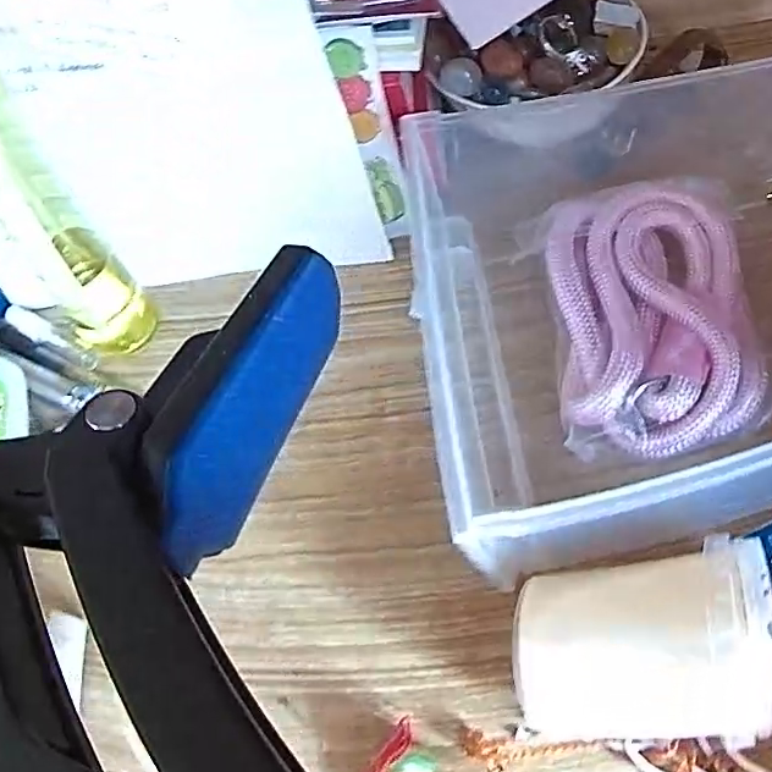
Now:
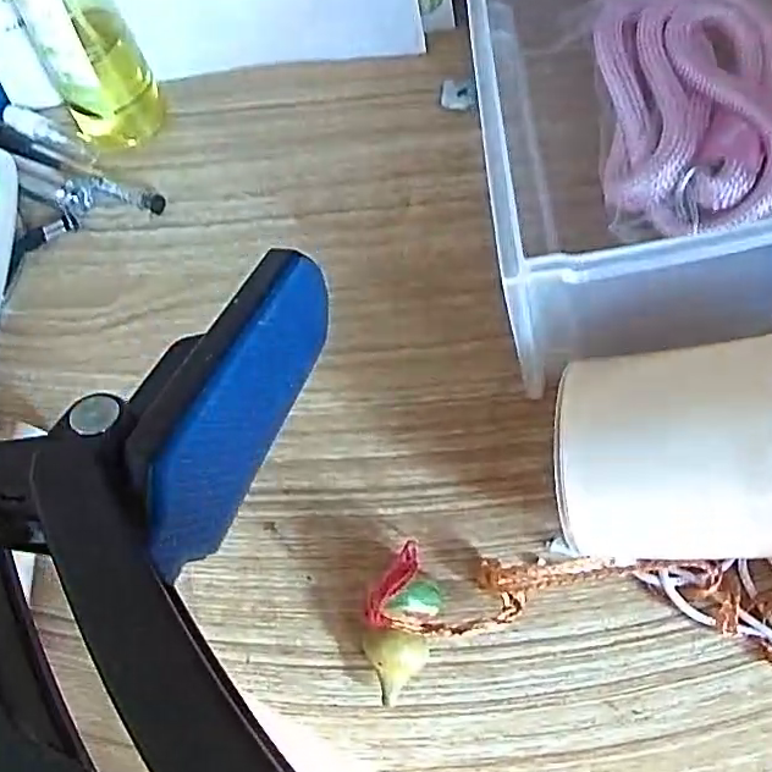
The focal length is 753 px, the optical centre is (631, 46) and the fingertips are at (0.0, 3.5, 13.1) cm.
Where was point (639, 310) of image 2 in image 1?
[582, 547]
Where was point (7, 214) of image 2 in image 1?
[20, 418]
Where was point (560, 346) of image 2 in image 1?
[514, 575]
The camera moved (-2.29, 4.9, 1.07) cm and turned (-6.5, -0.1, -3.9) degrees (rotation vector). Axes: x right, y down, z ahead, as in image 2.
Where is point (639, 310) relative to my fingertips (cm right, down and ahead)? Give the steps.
In image 1: (582, 547)
Lens distortion: too large to triangulate
Depth by eye ≈ 18.6 cm
Right of the camera ≈ 0.2 cm
Down from the camera ≈ 6.8 cm
From the fingertips = (right, down, depth) - fingertips = (0.2, 6.8, 18.6) - (0.0, 3.5, 13.1) = (0.2, 3.3, 5.5) cm
Between the fingers? no
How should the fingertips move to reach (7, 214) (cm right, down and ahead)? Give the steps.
In image 1: (20, 418)
Lens distortion: too large to triangulate
Depth by eye ≈ 20.9 cm
Right of the camera ≈ -23.9 cm
Down from the camera ≈ 6.4 cm
From the fingertips = (right, down, depth) - fingertips = (-23.9, 6.4, 20.9) - (0.0, 3.5, 13.1) = (-23.9, 2.9, 7.8) cm
Between the fingers? no
